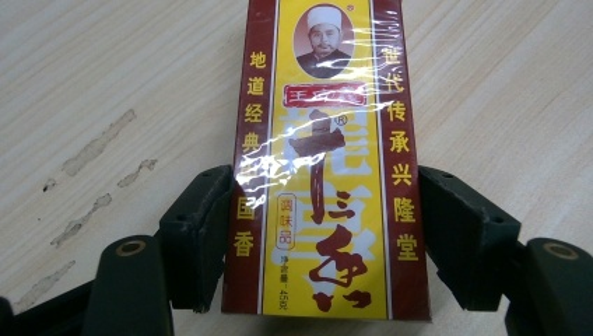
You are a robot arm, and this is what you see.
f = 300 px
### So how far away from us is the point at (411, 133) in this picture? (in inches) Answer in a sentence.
The distance between the lens and the point at (411, 133) is 3.4 inches.

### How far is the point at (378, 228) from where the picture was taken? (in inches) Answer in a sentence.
Looking through the camera, the point at (378, 228) is about 3.1 inches away.

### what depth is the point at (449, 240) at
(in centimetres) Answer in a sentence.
The point at (449, 240) lies at roughly 7.5 centimetres from the camera.

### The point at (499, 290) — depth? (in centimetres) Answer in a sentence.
The point at (499, 290) has a depth from the camera of 6.8 centimetres.

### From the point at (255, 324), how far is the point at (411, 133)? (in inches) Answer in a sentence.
Taking depth into account, the point at (255, 324) and the point at (411, 133) are 3.0 inches apart.

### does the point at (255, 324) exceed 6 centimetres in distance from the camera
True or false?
true

